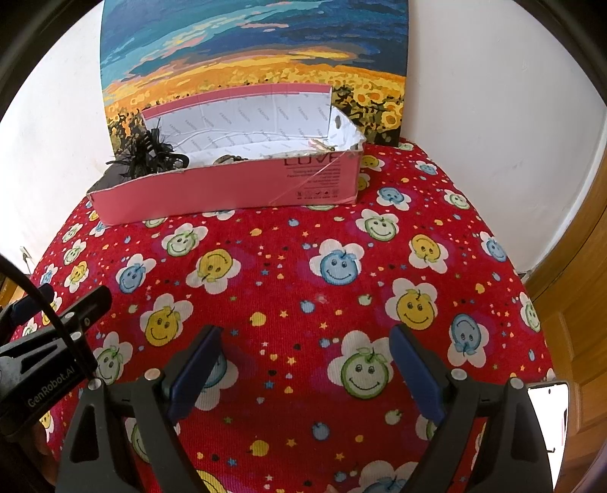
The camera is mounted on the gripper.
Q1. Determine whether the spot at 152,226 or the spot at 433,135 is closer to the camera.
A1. spot at 152,226

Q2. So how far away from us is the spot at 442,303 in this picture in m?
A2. 0.136

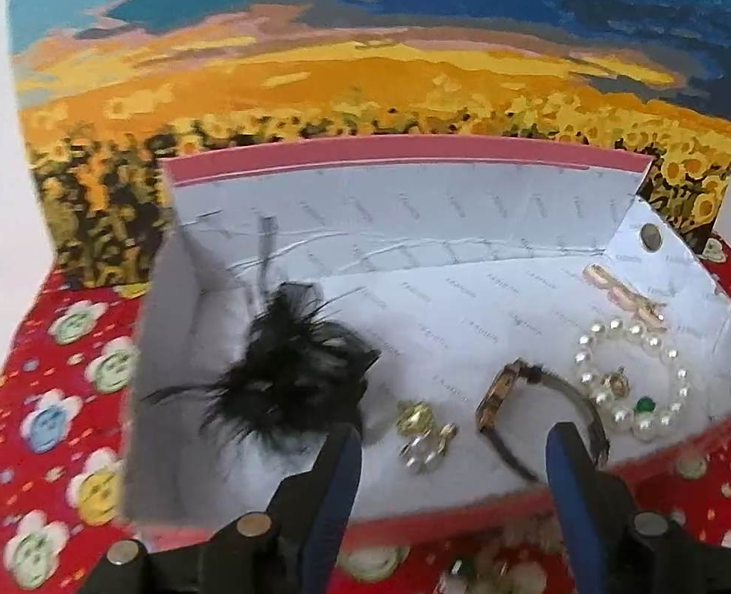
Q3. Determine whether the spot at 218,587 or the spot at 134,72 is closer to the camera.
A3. spot at 218,587

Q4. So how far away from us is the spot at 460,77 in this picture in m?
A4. 0.224

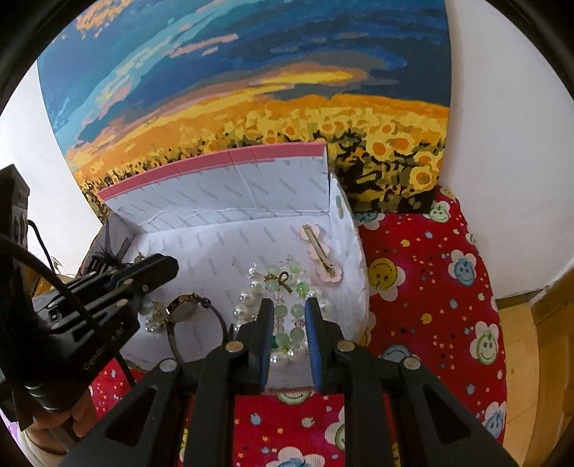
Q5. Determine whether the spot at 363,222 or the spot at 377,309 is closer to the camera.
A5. spot at 377,309

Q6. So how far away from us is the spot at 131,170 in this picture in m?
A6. 0.205

